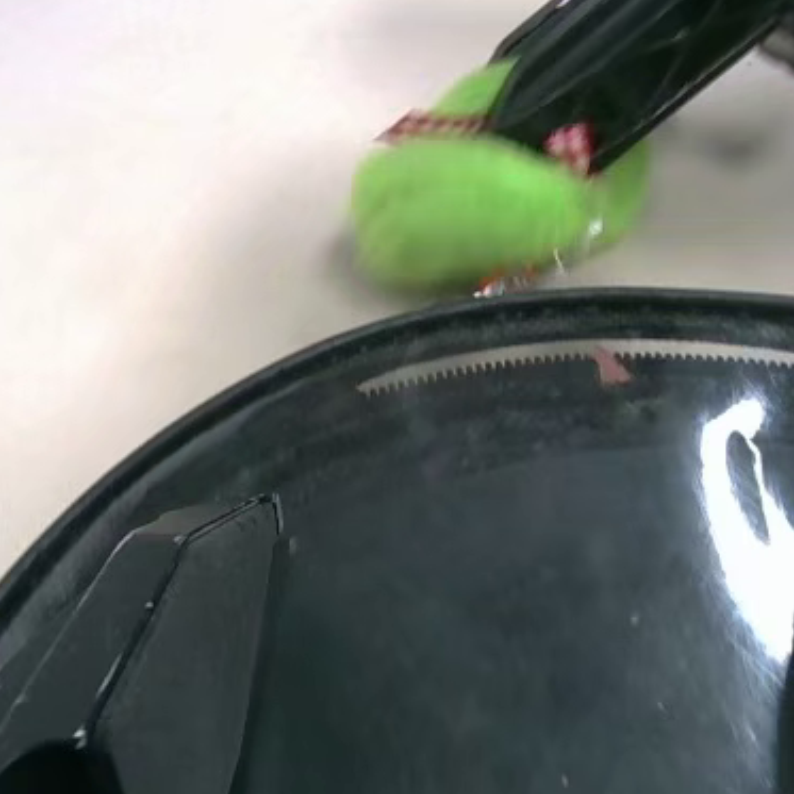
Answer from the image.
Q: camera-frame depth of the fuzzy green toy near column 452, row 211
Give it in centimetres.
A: 14.6 centimetres
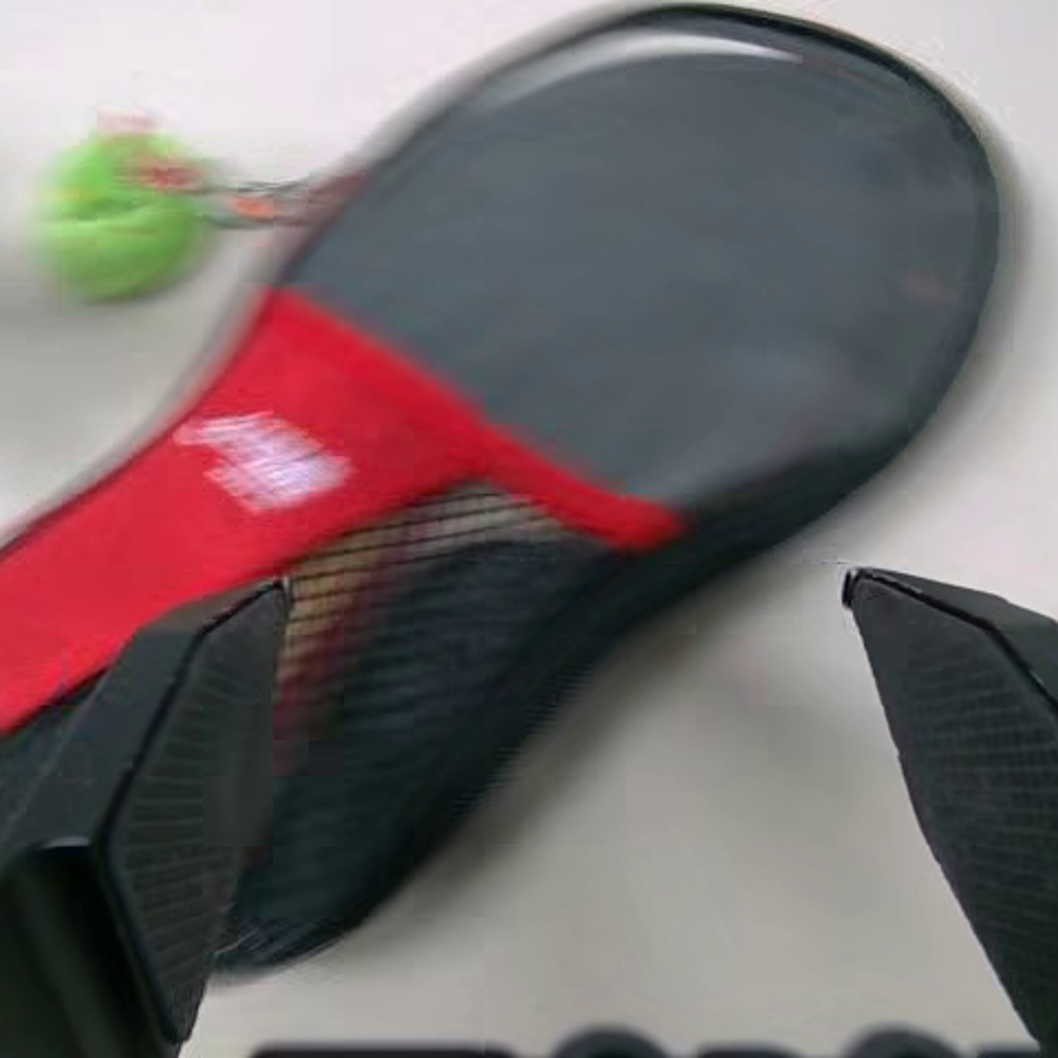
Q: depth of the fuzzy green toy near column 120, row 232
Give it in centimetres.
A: 26.0 centimetres
